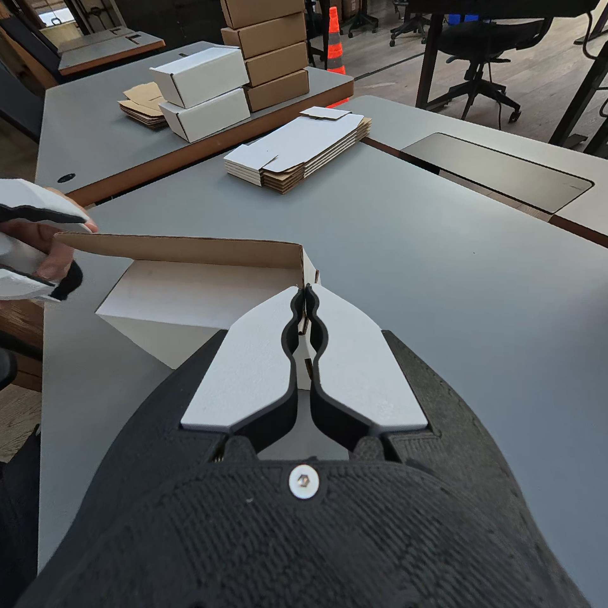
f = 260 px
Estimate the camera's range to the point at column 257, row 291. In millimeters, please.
163 millimeters
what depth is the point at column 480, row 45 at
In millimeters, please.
1607 millimeters
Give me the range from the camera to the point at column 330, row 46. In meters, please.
1.780 meters
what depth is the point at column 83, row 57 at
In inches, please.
76.6 inches
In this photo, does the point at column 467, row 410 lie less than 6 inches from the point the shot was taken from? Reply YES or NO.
YES
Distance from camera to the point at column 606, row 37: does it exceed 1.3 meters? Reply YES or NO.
YES
